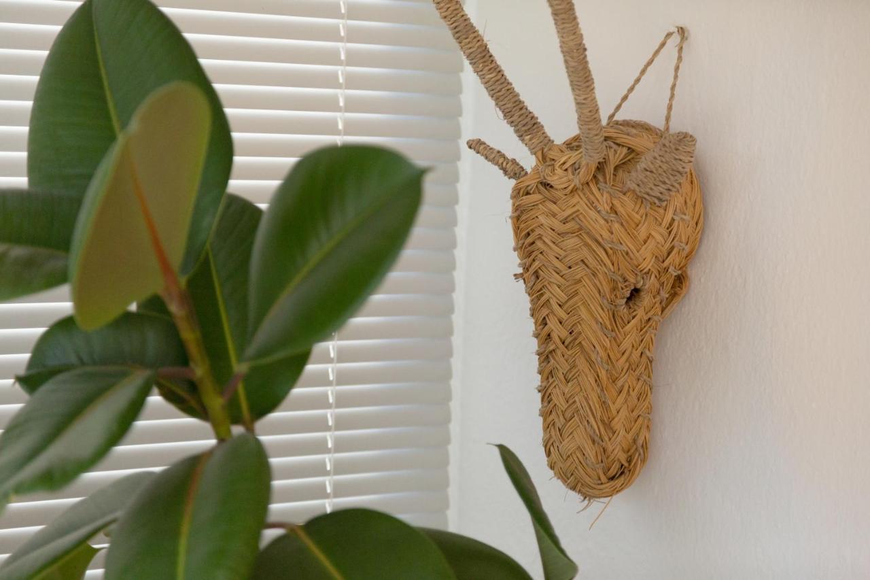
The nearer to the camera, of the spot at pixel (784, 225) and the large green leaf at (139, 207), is the large green leaf at (139, 207).
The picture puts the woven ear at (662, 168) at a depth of 97.9 cm.
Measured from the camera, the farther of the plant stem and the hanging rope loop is the hanging rope loop.
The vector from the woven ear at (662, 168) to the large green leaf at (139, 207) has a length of 46.8 cm.
